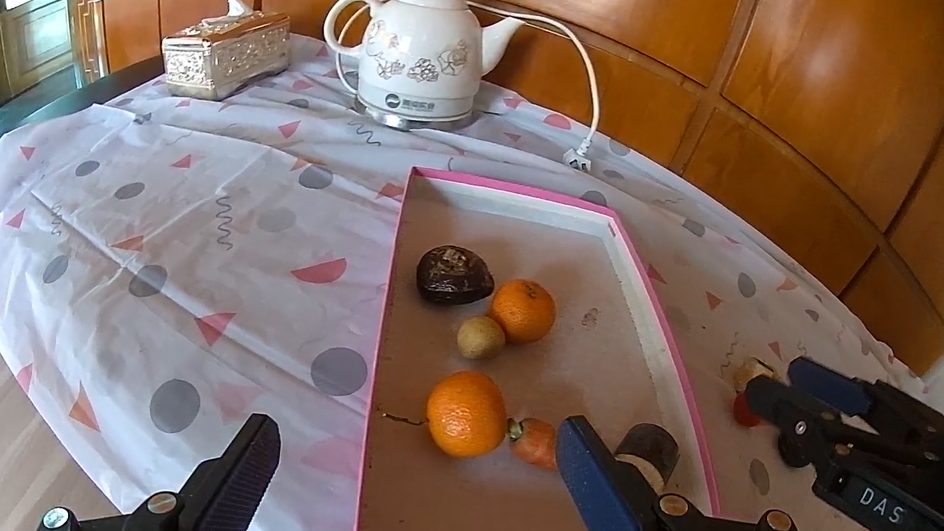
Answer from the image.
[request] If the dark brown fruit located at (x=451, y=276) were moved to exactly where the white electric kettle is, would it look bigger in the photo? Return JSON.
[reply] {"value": "no"}
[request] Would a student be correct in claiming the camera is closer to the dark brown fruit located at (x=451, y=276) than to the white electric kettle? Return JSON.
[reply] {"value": "yes"}
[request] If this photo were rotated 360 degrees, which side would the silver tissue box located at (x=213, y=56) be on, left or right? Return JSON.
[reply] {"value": "left"}
